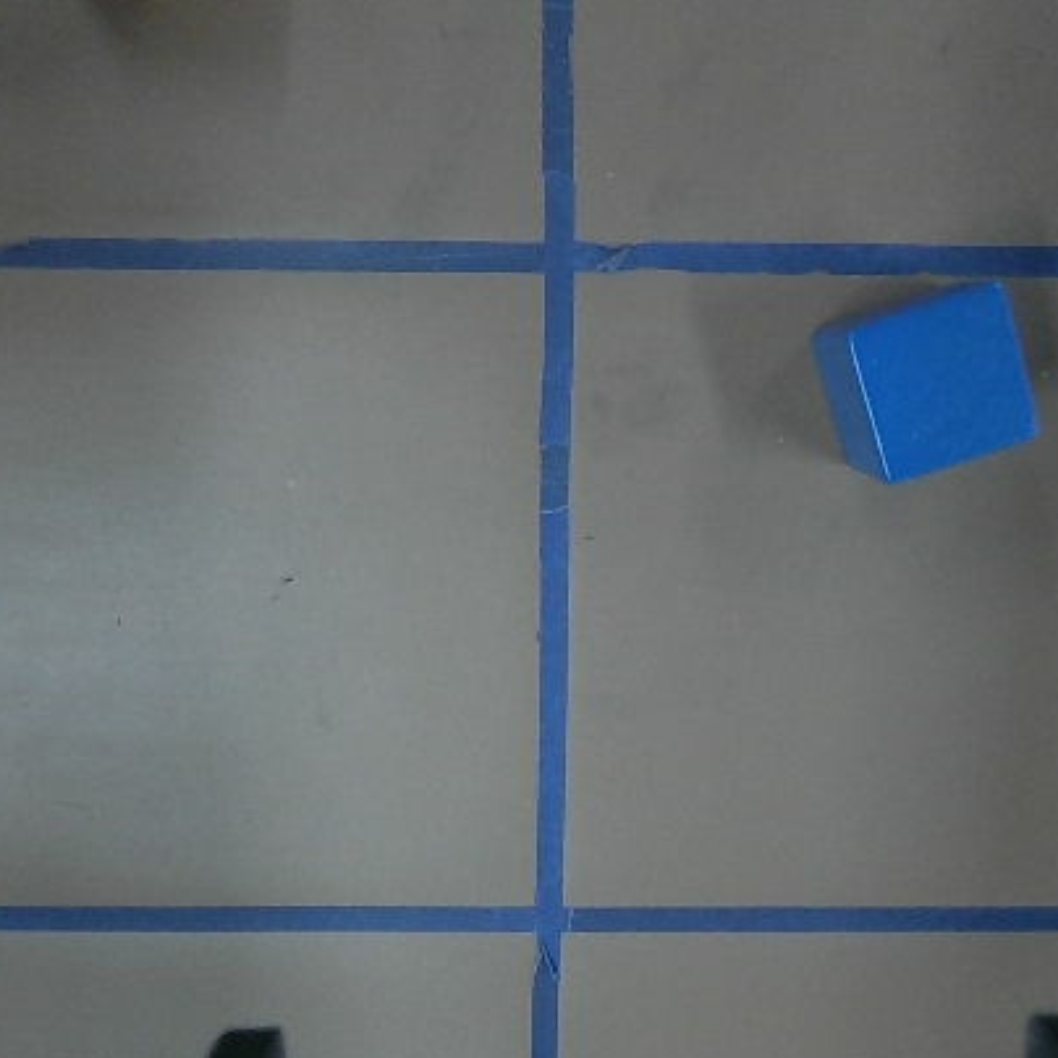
Measured across, the blue block seen at x=923, y=378 comes to 0.06 m.
The distance between the lens and the blue block seen at x=923, y=378 is 0.37 m.
